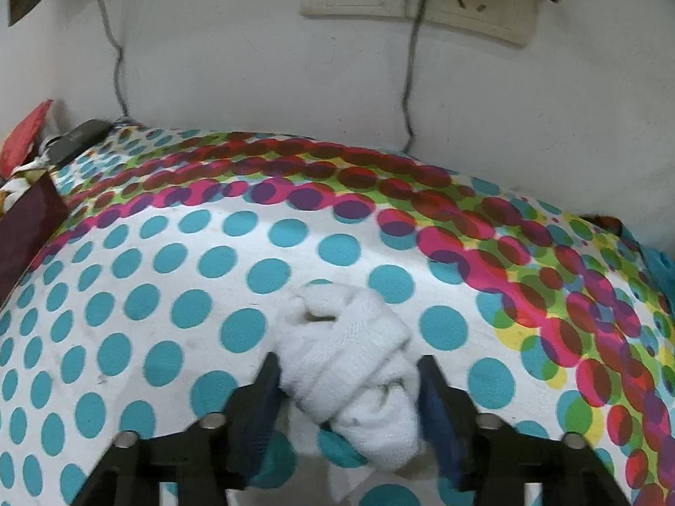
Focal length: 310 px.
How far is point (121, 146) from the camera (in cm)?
27.8
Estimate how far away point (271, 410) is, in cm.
9.0
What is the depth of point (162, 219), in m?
0.186
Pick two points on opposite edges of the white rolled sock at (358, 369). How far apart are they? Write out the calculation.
Real span ≈ 4.5 cm
Edge pixels: (310, 418), (405, 324)
Apparent span = √((405 − 310)² + (418 − 324)²) = 134 px
